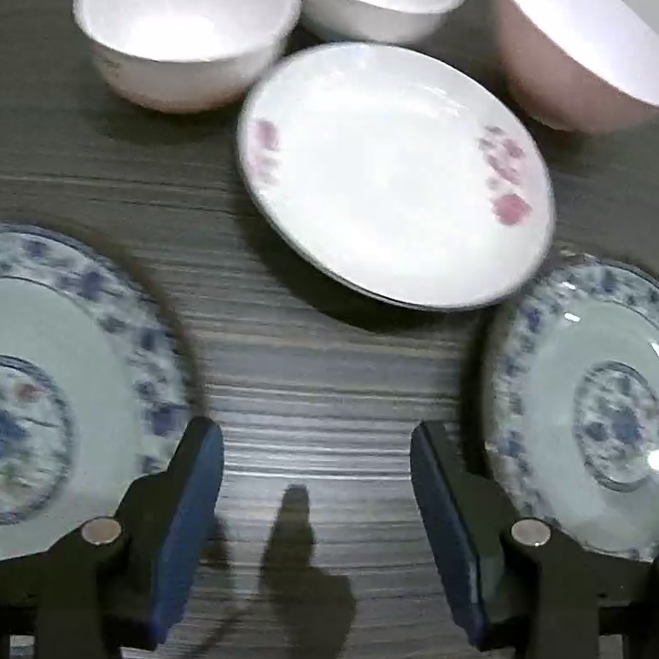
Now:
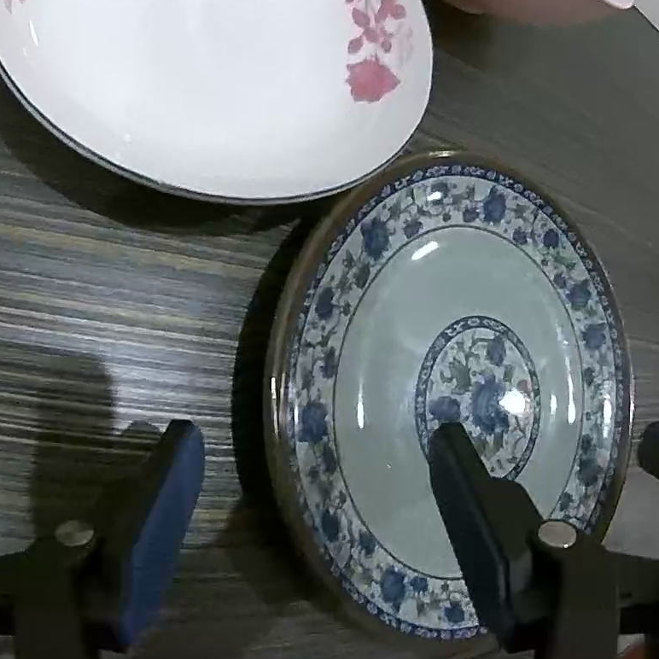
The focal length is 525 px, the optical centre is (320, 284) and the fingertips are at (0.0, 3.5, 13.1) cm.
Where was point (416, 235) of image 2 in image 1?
[559, 312]
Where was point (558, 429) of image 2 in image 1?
out of view
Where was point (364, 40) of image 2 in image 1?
[499, 178]
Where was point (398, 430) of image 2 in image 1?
[566, 447]
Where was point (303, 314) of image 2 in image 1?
[496, 375]
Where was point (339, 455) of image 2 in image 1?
[532, 466]
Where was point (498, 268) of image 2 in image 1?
[618, 325]
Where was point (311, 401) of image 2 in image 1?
[510, 431]
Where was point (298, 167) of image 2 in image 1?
[477, 280]
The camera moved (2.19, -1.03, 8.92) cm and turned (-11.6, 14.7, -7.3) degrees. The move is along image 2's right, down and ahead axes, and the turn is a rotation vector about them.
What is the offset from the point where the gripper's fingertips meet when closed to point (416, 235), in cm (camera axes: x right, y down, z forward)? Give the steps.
Match in image 1: (559, 312)
Lens distortion: too large to triangulate
Estimated depth ≈ 19.7 cm
Right of the camera = (x - centre x) * depth / focal length = (416 - 320) * 19.7 / 525 = 3.6 cm
Down from the camera = (y - centre y) * depth / focal length = (235 - 284) * 19.7 / 525 = -1.8 cm
Offset = (right, down, depth) - fingertips = (3.6, -1.8, 19.7) - (0.0, 3.5, 13.1) = (3.6, -5.3, 6.6) cm
Between the fingers? no
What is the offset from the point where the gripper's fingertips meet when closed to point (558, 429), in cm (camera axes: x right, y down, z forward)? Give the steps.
Match in image 1: out of view, so can't triangulate
Estimated depth ≈ 22.1 cm
Right of the camera ≈ 11.1 cm
Down from the camera ≈ 6.8 cm
Offset = (right, down, depth) - fingertips = (11.1, 6.8, 22.1) - (0.0, 3.5, 13.1) = (11.1, 3.3, 9.0) cm
Between the fingers? no
